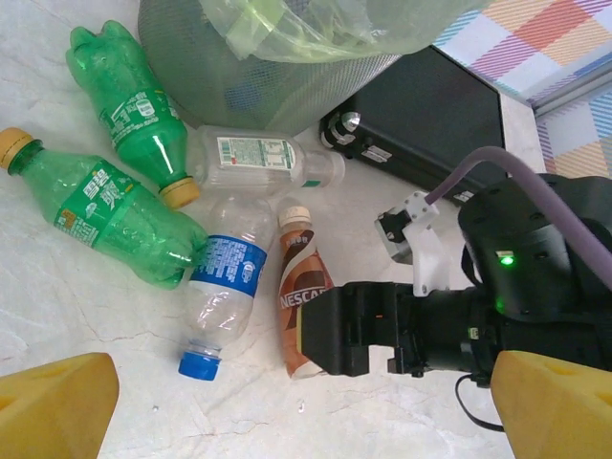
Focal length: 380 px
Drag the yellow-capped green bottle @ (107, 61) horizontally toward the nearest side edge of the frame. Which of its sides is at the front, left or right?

Left.

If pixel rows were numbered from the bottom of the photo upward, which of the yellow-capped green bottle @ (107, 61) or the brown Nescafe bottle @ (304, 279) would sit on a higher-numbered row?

The yellow-capped green bottle.

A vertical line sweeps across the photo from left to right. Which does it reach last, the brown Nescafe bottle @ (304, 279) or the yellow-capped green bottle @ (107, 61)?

The brown Nescafe bottle.

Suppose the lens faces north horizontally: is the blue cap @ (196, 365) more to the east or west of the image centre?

West.

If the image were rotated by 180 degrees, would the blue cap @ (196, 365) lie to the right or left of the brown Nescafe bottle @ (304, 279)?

Right.

